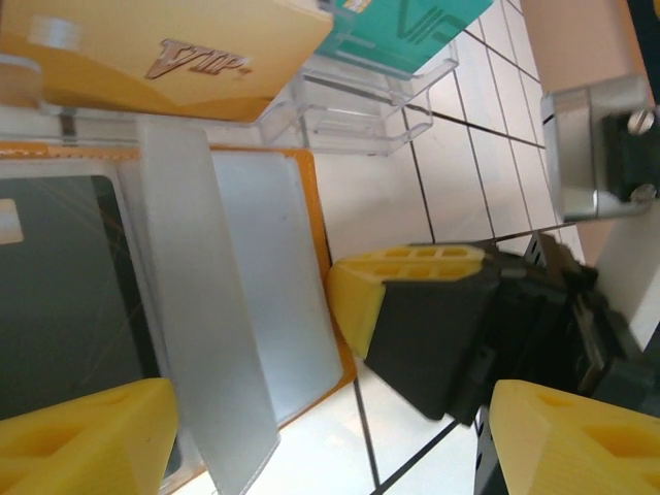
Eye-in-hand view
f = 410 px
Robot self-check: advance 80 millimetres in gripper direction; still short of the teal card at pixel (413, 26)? Yes
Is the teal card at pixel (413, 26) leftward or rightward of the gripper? Right
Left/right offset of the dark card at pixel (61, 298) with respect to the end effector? 72 millimetres left
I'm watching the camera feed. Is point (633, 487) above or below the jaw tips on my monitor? Below
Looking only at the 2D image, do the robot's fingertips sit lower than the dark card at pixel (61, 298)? Yes
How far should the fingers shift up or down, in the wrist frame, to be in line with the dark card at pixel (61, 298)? 13 millimetres up
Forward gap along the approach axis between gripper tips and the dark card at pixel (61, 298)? 20 millimetres
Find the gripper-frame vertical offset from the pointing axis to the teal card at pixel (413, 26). 81 millimetres up
